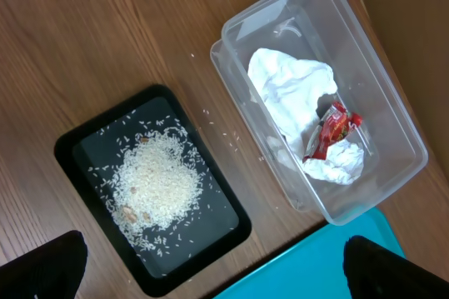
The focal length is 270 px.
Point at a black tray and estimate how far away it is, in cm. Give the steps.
Location: (87, 147)
Endpoints: (105, 112), (205, 266)
Span in the image = √((205 - 105)² + (266 - 112)²) = 184 px
Actual span ≈ 28.9 cm
Distance from the camera = focal length · actual span / span in the image = 270 · 28.9 / 184 = 42.4 cm
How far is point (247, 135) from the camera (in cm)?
45.4
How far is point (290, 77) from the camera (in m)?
0.434
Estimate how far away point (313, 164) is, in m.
0.437
